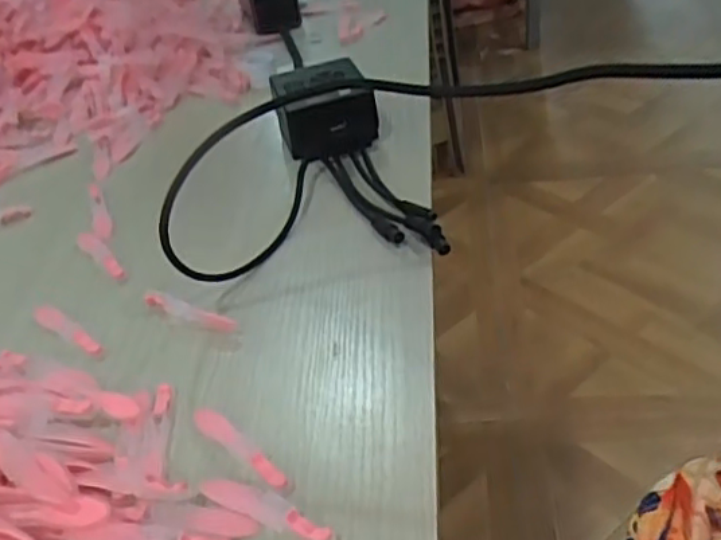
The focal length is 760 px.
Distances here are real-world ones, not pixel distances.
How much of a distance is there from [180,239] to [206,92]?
0.173m

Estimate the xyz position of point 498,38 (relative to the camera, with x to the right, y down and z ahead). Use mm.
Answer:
(448, -755, 2478)

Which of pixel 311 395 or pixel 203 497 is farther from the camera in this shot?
pixel 311 395

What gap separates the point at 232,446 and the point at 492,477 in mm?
880

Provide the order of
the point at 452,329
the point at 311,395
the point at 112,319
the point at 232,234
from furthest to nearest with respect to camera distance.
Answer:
the point at 452,329
the point at 232,234
the point at 112,319
the point at 311,395

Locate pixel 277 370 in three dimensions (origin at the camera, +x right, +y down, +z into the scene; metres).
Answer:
(-0.049, 0.059, 0.447)

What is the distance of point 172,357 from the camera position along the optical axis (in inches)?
18.28

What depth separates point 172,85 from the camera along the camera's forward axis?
78.1 cm

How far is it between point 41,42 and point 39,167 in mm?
252

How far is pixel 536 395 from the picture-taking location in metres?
1.334

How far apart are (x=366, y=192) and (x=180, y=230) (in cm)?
20.2

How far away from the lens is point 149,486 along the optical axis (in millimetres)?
374

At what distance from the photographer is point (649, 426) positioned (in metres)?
1.275

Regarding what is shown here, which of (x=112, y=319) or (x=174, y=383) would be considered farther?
(x=112, y=319)

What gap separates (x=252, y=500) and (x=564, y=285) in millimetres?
1257

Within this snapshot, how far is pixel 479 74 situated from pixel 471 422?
1461mm

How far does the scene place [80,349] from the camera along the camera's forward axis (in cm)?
47.6

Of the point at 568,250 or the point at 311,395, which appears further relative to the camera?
the point at 568,250

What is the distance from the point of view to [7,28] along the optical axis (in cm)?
83.9

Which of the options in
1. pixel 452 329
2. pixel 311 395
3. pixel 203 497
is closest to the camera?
pixel 203 497

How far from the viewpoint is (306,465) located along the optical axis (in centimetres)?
38.8

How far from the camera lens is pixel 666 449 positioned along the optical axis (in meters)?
1.246

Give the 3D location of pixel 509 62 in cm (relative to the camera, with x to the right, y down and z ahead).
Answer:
(48.6, -67.9, 248.9)
